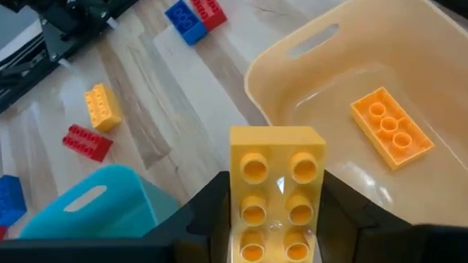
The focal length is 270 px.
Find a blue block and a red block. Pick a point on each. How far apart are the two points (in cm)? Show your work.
Blue block: pixel (190, 28), depth ≈ 34.8 cm
Red block: pixel (84, 141), depth ≈ 34.2 cm
Gap across the image ≈ 20.2 cm
Depth gap = 34.8 - 34.2 = 0.6 cm
Straight-line distance = √(gap across the image² + depth gap²) = √(20.2² + 0.6²) = 20.2 cm
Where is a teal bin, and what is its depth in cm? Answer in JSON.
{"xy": [132, 206], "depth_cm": 28.5}
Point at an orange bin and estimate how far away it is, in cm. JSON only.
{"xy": [385, 42], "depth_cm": 23.1}
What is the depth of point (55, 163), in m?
0.375
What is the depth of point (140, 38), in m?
0.406
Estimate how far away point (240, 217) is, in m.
0.093
